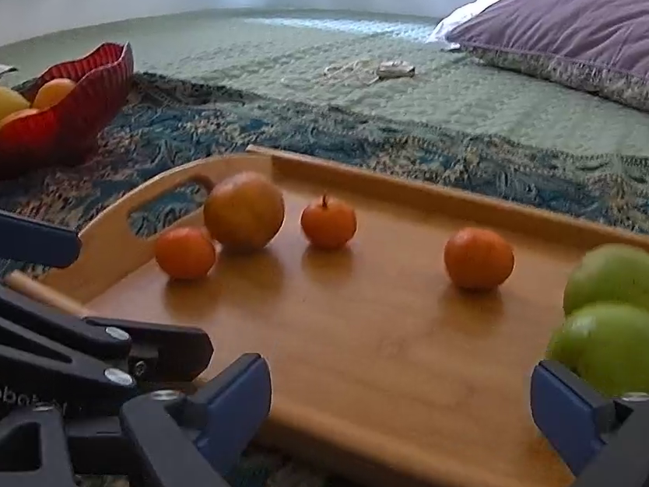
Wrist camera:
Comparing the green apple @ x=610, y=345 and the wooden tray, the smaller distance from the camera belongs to the green apple.
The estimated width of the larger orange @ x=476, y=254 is 39 mm.
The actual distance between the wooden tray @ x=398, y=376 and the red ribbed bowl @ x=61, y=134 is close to 380 mm.
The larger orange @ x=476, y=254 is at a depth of 322 mm.
